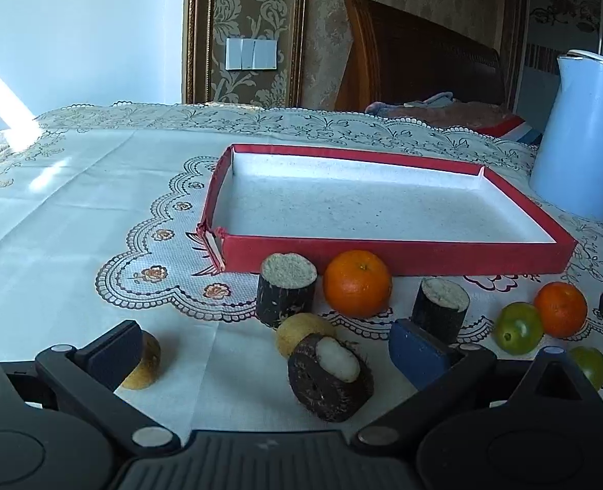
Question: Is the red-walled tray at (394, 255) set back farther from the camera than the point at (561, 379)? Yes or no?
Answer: yes

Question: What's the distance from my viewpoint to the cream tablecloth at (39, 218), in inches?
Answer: I'd estimate 11 in.

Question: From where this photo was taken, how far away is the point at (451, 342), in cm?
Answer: I'd estimate 22 cm.

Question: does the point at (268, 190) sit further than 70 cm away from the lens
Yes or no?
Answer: no

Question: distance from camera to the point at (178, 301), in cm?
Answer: I'd estimate 23 cm.

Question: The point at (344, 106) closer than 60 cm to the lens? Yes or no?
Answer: no

